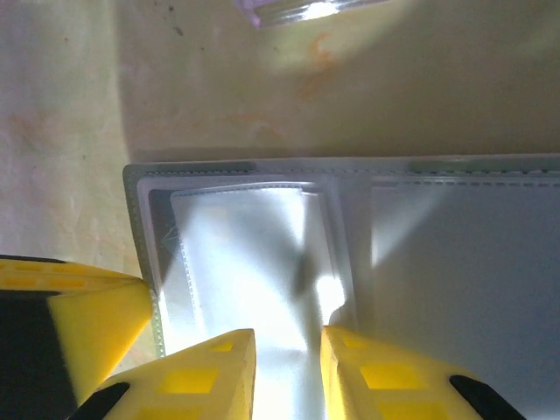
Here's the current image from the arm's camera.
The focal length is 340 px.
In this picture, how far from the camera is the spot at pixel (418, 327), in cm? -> 8.1
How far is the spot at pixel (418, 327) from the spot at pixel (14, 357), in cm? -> 10.5
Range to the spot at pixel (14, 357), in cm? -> 8.9
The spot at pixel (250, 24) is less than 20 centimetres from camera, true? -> Yes
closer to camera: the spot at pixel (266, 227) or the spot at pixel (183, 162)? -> spot at pixel (266, 227)
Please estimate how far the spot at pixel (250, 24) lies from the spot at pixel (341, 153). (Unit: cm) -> 4.3
